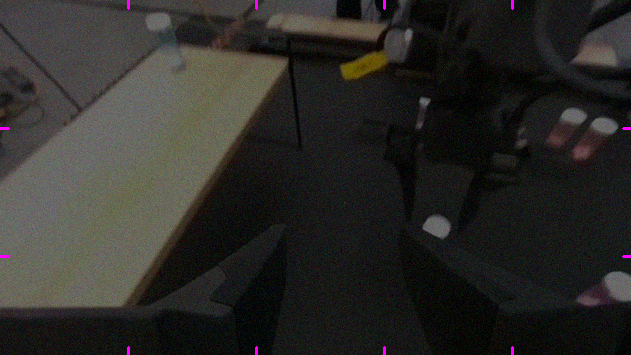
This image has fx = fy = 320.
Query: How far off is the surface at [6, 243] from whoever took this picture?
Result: From the lens, the surface at [6, 243] is about 26.4 cm away.
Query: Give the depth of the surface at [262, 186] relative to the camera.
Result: The distance from the camera to the surface at [262, 186] is 47.0 cm.
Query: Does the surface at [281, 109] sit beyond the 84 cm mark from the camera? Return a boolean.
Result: False
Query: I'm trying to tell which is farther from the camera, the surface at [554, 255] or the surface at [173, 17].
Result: As for the surface at [554, 255] and the surface at [173, 17], the farther away is the surface at [173, 17].
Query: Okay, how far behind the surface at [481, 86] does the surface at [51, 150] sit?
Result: The depth gap between the surface at [481, 86] and the farther surface at [51, 150] is 7.7 cm.
